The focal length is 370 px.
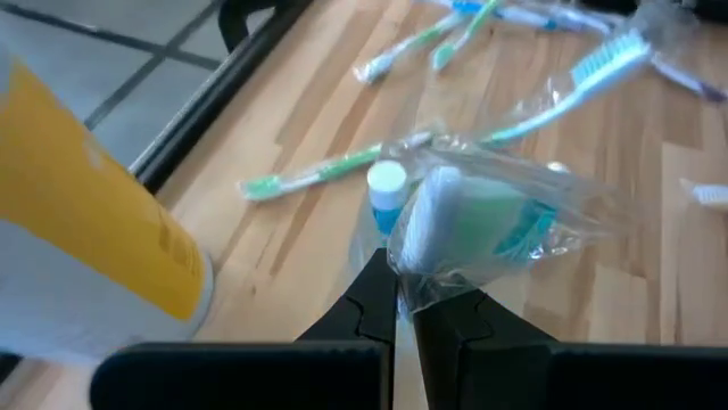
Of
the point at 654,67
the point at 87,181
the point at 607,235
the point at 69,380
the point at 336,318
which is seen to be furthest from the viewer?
the point at 654,67

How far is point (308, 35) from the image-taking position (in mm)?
461

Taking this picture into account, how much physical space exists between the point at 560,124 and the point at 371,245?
22.6cm

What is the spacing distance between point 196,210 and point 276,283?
4.24 inches

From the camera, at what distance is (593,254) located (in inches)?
11.30

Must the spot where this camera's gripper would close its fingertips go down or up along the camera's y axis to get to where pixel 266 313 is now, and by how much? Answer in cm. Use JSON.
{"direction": "down", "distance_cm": 5.9}

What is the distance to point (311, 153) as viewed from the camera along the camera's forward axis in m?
0.356

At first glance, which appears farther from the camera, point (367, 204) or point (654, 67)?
point (654, 67)

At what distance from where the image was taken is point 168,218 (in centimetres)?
24.1

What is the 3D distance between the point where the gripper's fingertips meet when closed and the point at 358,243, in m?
0.194

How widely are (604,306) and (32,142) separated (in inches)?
13.31

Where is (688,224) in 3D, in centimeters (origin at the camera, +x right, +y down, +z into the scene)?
(26.1, 1.3, 29.6)

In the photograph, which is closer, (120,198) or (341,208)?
(120,198)

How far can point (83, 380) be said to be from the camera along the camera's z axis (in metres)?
0.255

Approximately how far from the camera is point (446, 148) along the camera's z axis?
348mm

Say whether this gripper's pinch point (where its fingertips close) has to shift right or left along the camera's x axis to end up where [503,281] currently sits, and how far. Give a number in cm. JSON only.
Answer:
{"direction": "right", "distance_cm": 9.4}

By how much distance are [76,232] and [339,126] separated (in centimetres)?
25.6

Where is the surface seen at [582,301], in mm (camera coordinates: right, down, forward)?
(159, 68, 268)

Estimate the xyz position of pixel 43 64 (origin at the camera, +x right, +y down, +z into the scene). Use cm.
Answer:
(-164.4, -73.5, 185.9)

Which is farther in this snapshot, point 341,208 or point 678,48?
point 678,48

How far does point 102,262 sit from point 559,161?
1.147ft

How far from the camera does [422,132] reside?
1.189 feet

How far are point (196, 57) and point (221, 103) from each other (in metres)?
1.731

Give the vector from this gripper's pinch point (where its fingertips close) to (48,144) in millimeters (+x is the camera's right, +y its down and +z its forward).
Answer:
(-135, -45, 34)

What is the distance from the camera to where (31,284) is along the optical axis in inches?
5.74

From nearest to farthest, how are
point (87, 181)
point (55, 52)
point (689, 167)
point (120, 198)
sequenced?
1. point (87, 181)
2. point (120, 198)
3. point (689, 167)
4. point (55, 52)

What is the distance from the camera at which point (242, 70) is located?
41.2 cm
